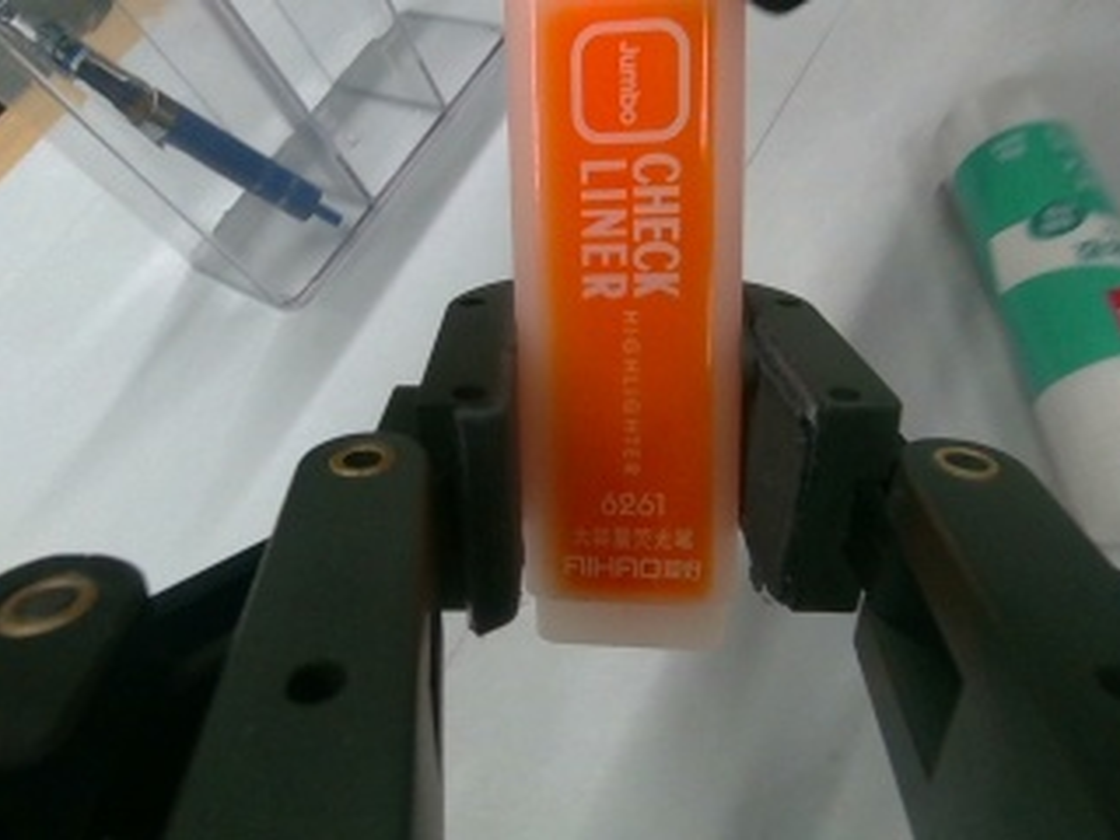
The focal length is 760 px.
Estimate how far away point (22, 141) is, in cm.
37.0
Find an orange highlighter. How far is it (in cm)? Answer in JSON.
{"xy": [624, 64], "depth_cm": 8.0}
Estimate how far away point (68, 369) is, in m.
0.25
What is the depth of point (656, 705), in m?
0.15
